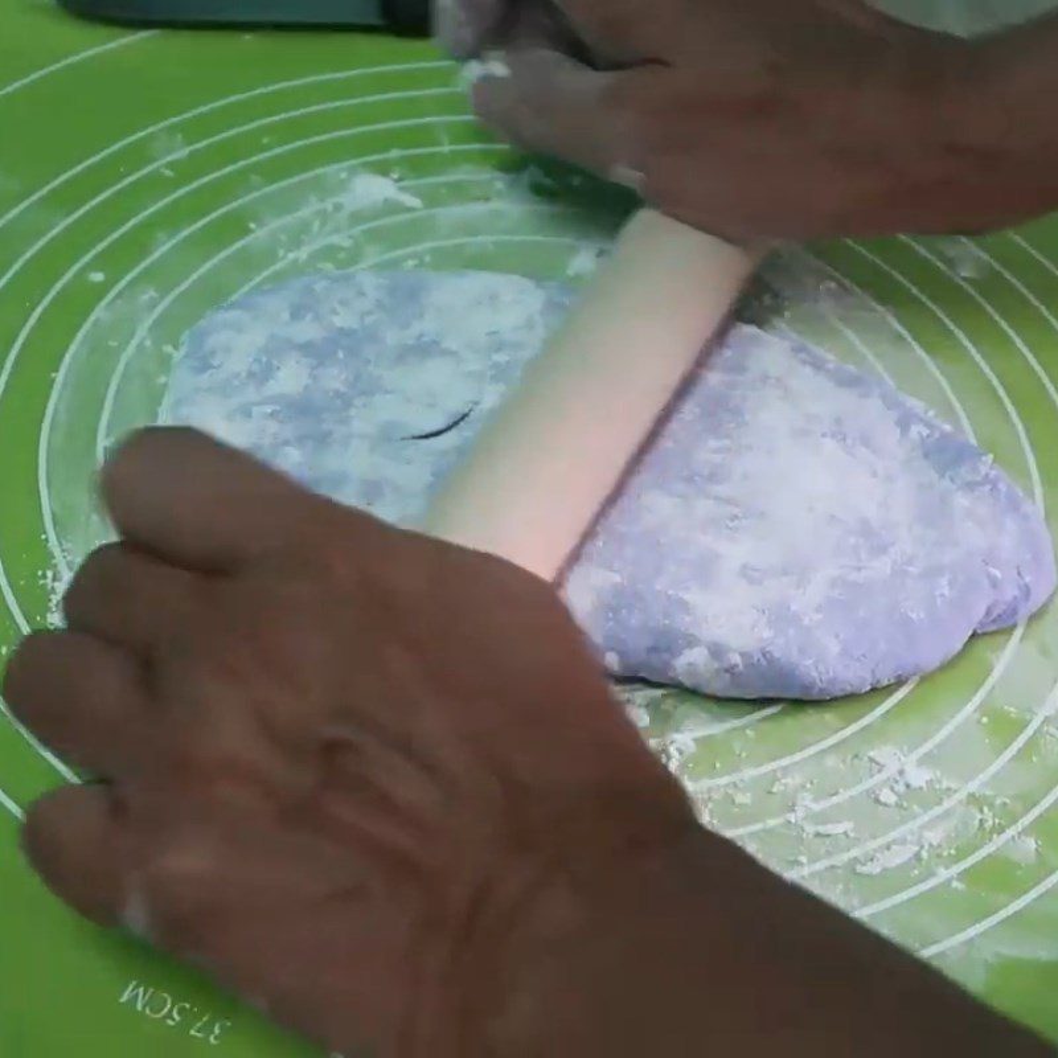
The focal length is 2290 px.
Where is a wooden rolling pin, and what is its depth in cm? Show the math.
Location: (593, 397)
Opposite edges: (482, 550), (709, 236)
Apparent size = √((709 − 482)² + (550 − 236)²) = 387 px
True size ≈ 13.0 cm
Distance from the camera = focal length × true size / apparent size = 2290 × 13.0 / 387 = 76.9 cm
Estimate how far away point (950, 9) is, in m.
0.97
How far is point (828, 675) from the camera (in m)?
0.75
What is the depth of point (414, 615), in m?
0.66
